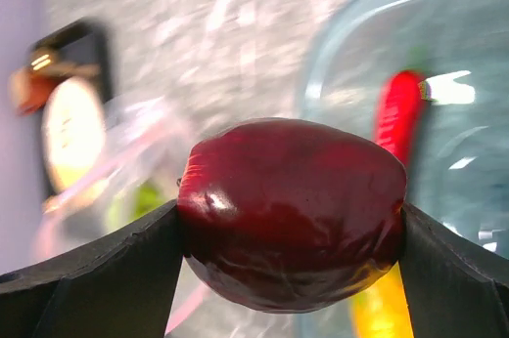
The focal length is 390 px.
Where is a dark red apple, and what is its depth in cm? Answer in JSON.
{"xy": [289, 203], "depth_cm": 11.4}
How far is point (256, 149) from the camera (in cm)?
12.2
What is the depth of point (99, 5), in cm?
57.3
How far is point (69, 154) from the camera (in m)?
0.654
